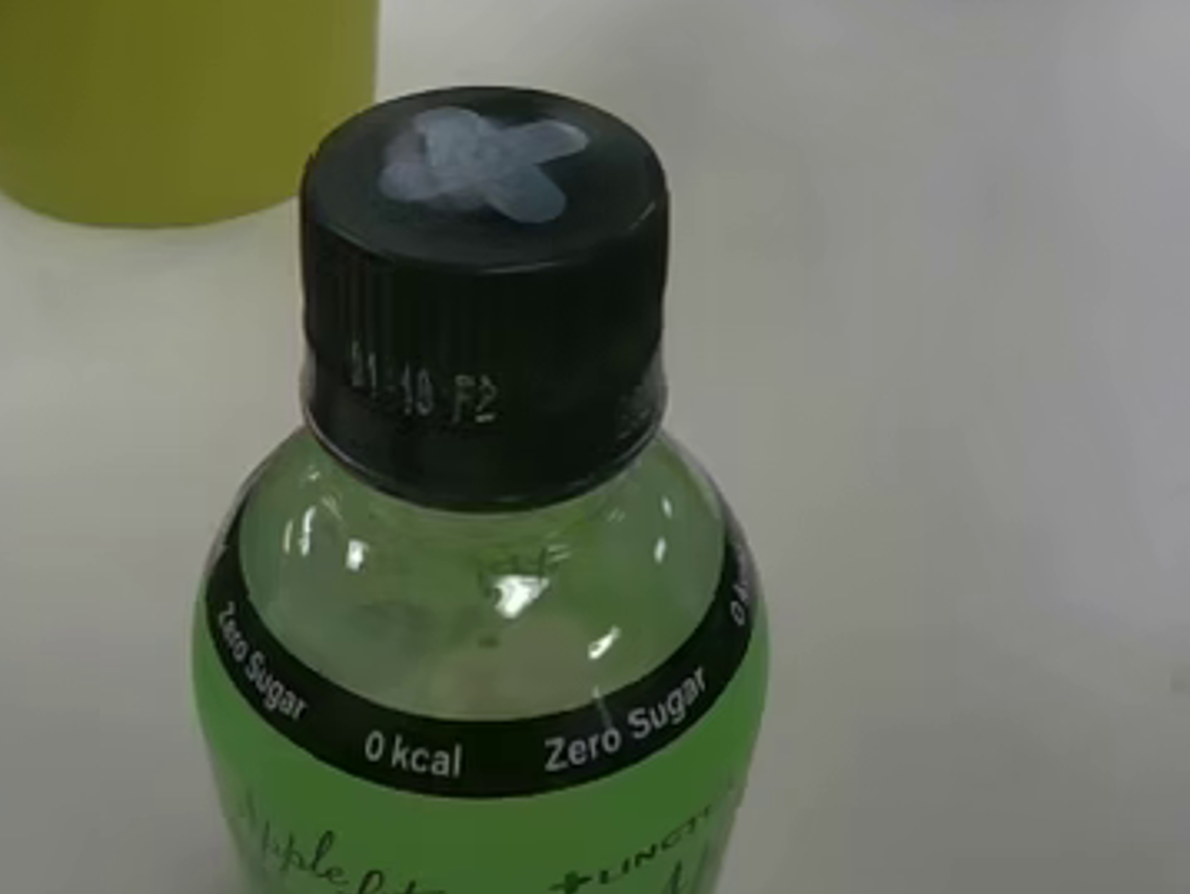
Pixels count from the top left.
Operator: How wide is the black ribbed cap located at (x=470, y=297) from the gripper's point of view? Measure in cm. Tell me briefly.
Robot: About 2.8cm.
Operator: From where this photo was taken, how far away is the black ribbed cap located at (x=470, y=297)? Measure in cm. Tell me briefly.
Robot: It's roughly 9.6cm from the lens.
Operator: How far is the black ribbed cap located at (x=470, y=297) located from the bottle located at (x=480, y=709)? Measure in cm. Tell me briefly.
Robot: That's roughly 3.9cm.
